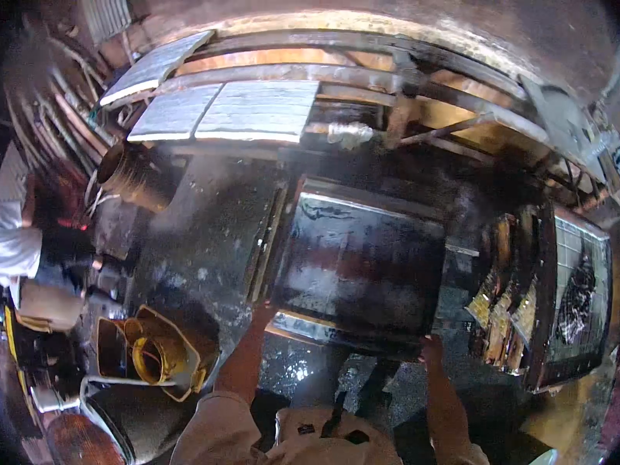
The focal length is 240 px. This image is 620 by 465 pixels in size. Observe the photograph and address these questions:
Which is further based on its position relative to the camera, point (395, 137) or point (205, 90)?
point (205, 90)

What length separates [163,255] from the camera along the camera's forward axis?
1.455 metres

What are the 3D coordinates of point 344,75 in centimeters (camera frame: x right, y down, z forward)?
(11.1, -52.6, 66.8)

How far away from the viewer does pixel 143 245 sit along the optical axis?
4.900 feet

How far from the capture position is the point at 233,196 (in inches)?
59.65

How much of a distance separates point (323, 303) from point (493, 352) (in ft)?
2.079

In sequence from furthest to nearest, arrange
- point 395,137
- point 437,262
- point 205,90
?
point 205,90 → point 395,137 → point 437,262

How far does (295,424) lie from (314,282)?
429 millimetres

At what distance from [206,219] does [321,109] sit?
1014 mm

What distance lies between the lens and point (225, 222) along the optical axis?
4.825ft

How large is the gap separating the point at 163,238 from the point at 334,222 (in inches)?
52.63

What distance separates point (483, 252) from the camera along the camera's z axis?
45.39 inches

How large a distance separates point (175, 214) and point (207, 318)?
0.764 metres

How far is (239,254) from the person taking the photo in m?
1.419

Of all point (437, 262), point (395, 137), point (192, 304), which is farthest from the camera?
point (192, 304)

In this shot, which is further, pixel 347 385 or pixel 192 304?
pixel 192 304

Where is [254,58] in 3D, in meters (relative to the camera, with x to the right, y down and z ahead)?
(-0.321, -0.992, 1.067)

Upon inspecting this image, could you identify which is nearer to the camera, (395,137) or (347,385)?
(395,137)

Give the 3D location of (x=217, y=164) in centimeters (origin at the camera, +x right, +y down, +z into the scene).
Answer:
(-66.6, -48.5, 158.2)

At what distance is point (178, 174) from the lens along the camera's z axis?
5.088 feet

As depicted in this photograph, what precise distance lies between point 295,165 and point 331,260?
2.302 ft

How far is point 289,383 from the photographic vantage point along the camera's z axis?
120.6 centimetres

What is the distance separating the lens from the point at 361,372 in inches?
44.12
